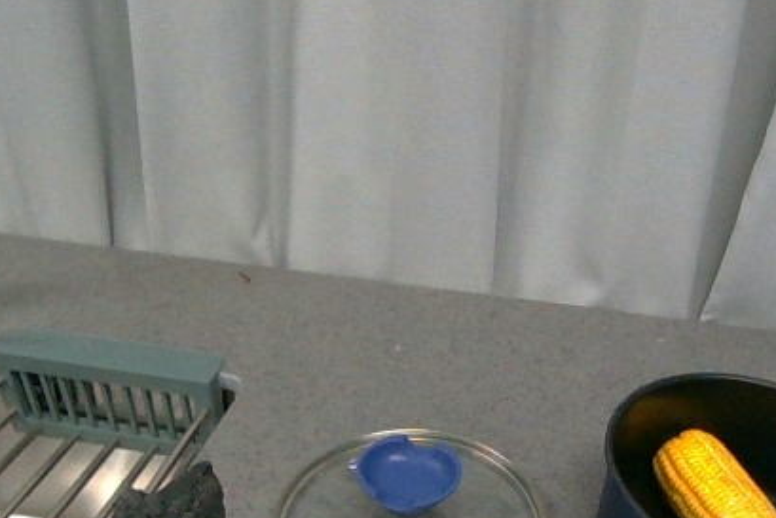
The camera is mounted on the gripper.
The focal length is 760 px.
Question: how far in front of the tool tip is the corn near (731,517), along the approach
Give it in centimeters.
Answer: 23.4

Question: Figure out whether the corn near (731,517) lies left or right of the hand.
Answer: right

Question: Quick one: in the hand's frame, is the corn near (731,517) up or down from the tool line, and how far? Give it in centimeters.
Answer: down by 21.7

